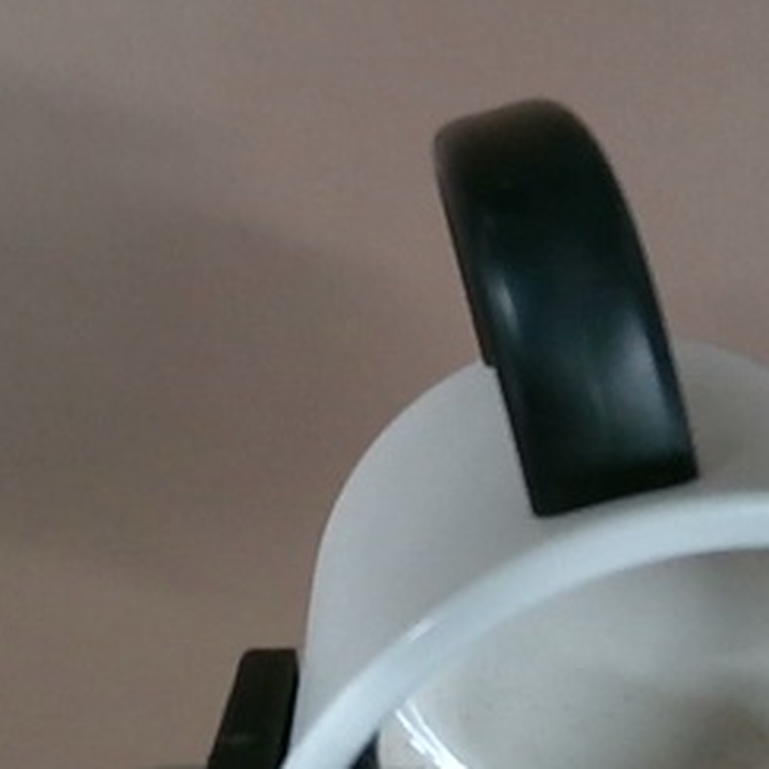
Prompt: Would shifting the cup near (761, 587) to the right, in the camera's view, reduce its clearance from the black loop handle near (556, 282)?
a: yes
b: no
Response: b

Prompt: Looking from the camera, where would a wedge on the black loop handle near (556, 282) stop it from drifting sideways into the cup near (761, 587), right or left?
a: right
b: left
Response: a

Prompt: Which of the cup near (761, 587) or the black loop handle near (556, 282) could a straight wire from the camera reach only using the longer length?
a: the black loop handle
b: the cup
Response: b

